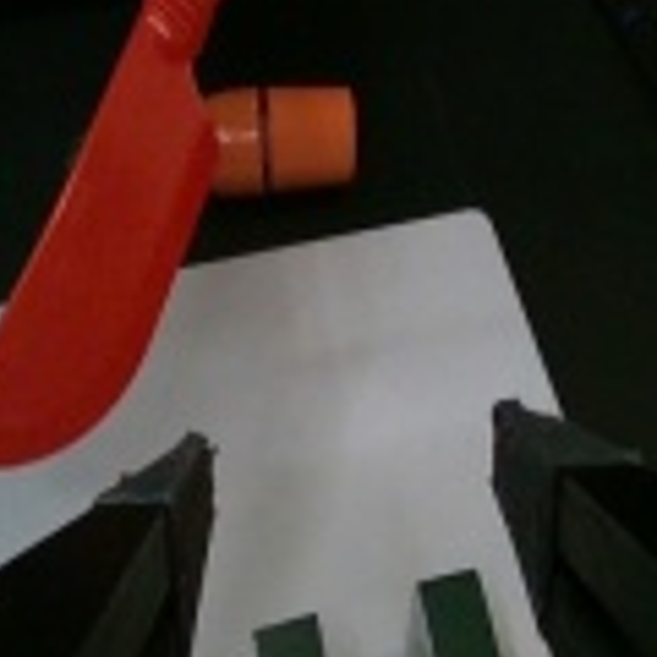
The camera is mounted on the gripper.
Q1. Judging from the image, how far is point (435, 654) from the point at (287, 145) in centimeters? Format: JSON
A1. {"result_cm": 17.4}

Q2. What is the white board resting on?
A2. The white board is on a dark surface.

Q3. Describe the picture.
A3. A wrist-camera view shows a red knife-shaped object, an orange cylindrical object and a white board on a dark surface, with dark gripper fingers and green blocky shapes near the bottom.

Q4. Which is closer to where the photo was taken from, point (117, 473) or the point at (287, 145)? Format: JSON
A4. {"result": "point (117, 473)"}

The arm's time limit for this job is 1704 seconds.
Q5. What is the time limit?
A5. 1704 seconds

Q6. Checking: how far is the white board at (440, 353) from my camera right now in centimeters? Format: JSON
A6. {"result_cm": 32.7}

Q7. Say which is more distant from the camera: point (626, 188) or point (249, 604). Format: JSON
A7. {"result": "point (626, 188)"}

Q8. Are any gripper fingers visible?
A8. Yes, at the bottom edges.

